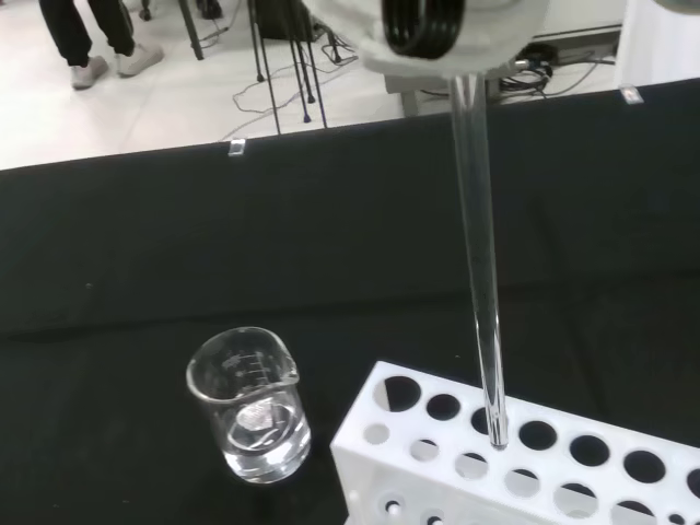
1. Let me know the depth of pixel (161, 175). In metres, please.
0.857 m.
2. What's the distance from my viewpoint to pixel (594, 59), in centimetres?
259.9 cm.
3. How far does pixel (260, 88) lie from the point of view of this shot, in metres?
2.759 m.
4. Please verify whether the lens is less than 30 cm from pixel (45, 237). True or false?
False.
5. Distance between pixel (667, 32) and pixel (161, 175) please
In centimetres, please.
99.2 cm.
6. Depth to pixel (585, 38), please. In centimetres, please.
261.6 cm.
